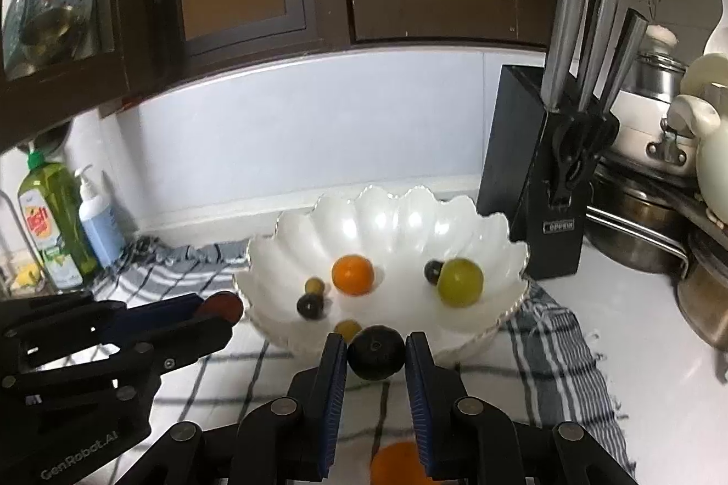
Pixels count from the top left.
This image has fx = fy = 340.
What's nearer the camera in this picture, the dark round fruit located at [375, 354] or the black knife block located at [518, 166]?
the dark round fruit
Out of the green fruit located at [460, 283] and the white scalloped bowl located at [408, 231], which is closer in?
the green fruit
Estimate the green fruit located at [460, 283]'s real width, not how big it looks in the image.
approximately 1.7 inches
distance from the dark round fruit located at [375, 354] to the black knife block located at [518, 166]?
approximately 11.1 inches
